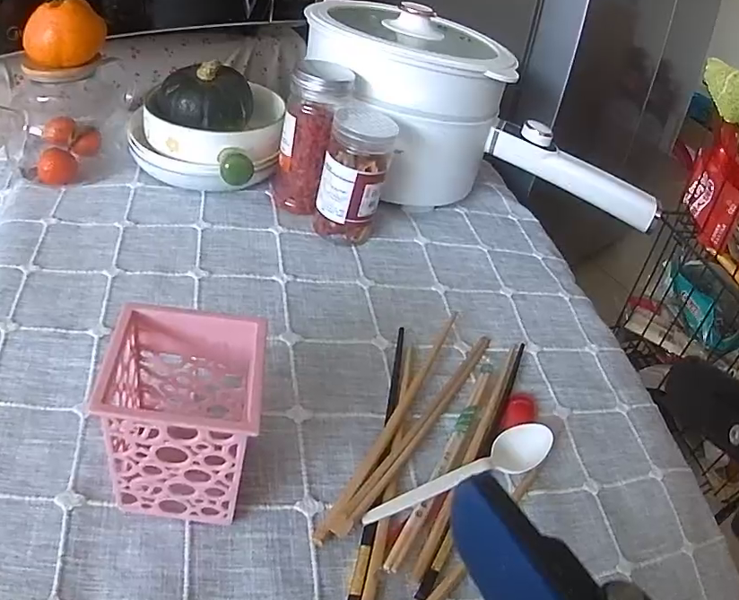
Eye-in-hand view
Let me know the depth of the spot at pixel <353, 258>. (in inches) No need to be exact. Looks like 20 inches.
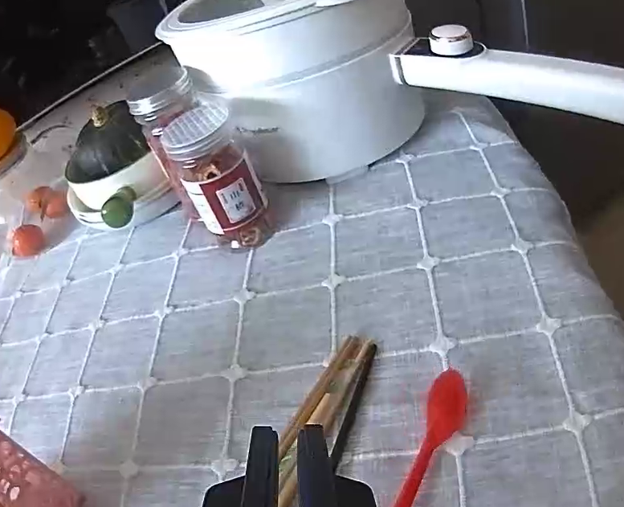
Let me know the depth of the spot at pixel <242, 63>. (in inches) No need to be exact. Looks like 15 inches.
